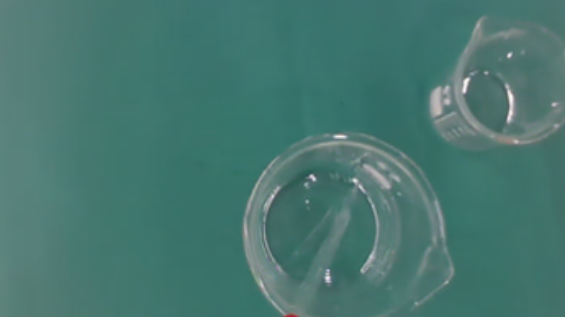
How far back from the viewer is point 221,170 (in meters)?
0.421

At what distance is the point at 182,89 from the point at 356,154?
106 millimetres

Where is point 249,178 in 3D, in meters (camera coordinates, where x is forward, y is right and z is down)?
(0.421, -0.019, 0.012)

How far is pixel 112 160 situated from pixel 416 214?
0.578 ft

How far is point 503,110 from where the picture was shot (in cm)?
42.4

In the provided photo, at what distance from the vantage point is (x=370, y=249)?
41.9 centimetres

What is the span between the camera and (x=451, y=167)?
16.75 inches

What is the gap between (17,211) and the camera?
0.416 m

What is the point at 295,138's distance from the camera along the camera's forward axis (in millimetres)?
424

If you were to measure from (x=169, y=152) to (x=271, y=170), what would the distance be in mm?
59

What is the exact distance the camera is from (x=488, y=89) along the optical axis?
1.397 feet

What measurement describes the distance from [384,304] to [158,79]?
182 millimetres

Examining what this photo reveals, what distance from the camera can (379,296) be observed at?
0.418 meters

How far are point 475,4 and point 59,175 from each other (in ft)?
0.845

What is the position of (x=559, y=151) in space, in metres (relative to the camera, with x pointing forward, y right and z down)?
(0.428, 0.159, -0.004)

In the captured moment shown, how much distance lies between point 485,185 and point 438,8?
10.5cm

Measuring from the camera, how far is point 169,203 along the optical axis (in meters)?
0.419

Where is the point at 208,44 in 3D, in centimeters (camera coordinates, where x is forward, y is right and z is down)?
(42.6, -4.2, -6.5)
